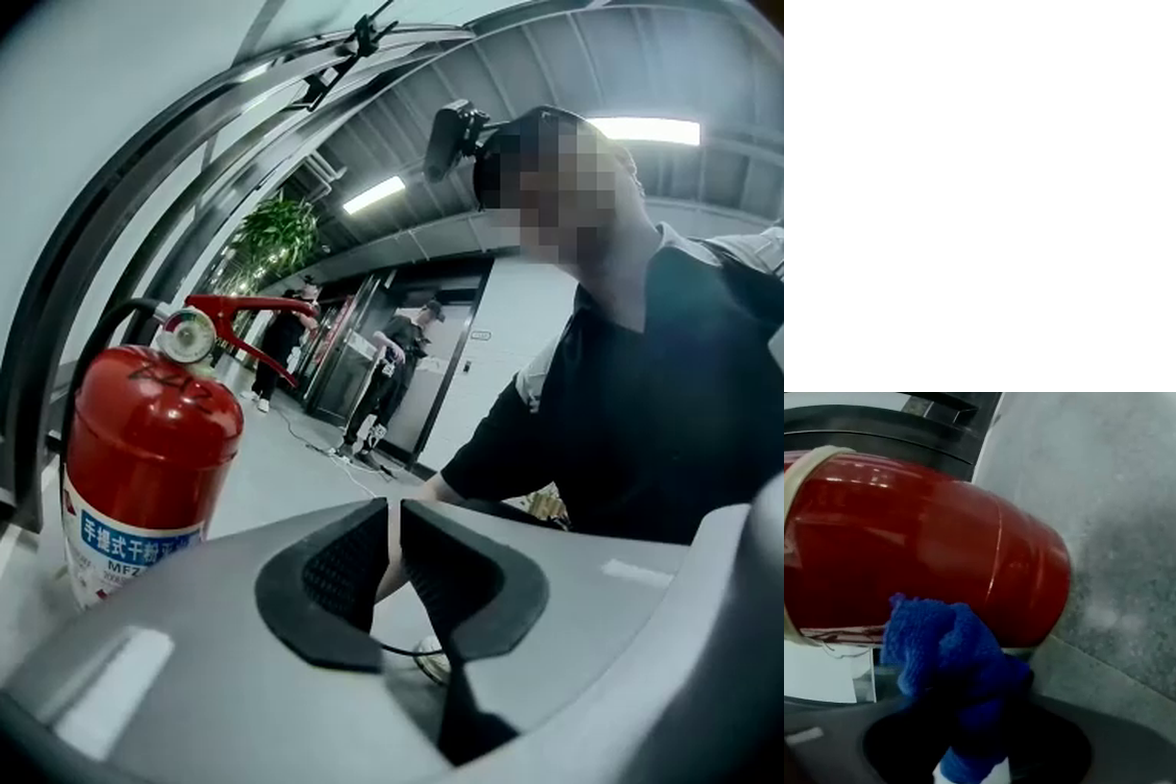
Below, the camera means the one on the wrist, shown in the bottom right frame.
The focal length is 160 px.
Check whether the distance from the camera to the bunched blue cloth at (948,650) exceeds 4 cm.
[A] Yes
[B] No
A
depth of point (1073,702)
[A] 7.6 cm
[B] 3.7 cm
A
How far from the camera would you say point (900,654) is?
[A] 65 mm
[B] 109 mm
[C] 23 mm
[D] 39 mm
A
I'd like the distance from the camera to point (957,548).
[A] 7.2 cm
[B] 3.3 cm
A
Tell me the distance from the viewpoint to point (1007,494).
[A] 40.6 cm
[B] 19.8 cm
B
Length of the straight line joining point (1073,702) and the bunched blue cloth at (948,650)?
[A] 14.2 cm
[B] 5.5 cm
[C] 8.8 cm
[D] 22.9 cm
C
